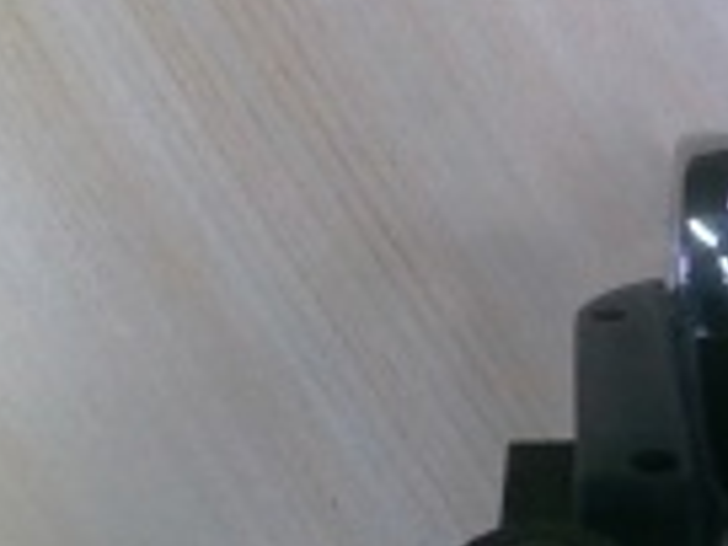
(1) what depth is pixel (398, 414) at
Solution: 0.138 m
(2) What distance separates pixel (521, 61) from the camera?
Solution: 0.130 m
(3) Give the depth of pixel (195, 125) relative to the camera.
Solution: 0.140 m
(4) Need depth of pixel (307, 61) from the camera.
Solution: 0.136 m
